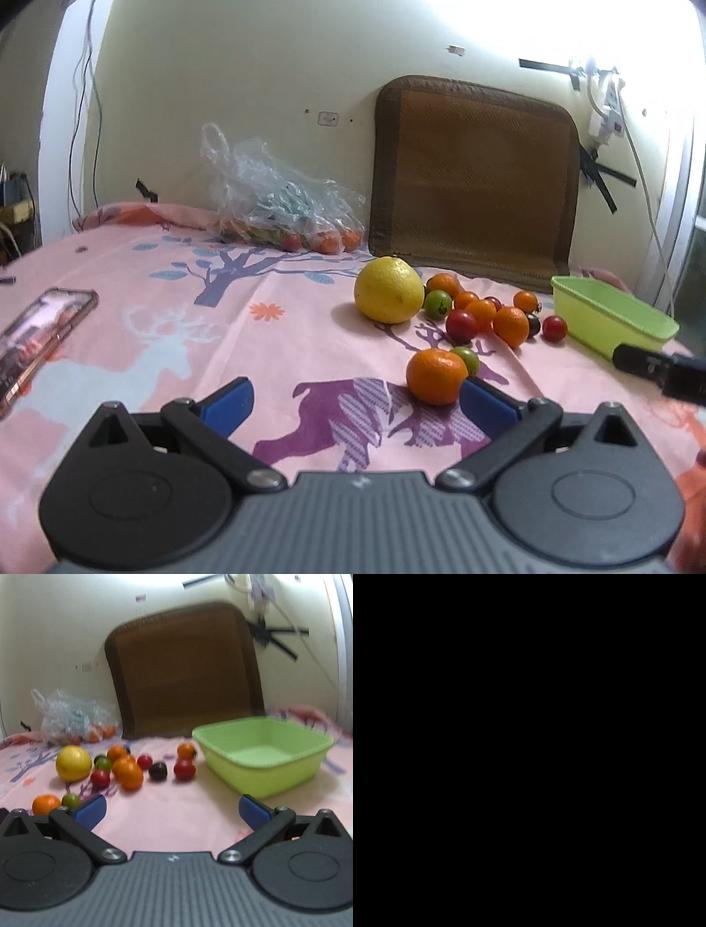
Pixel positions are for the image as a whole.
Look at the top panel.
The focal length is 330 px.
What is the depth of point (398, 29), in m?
0.41
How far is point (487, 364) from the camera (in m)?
0.26
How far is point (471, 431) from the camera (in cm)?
18.4
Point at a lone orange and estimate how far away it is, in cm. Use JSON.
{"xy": [436, 375], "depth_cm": 19.0}
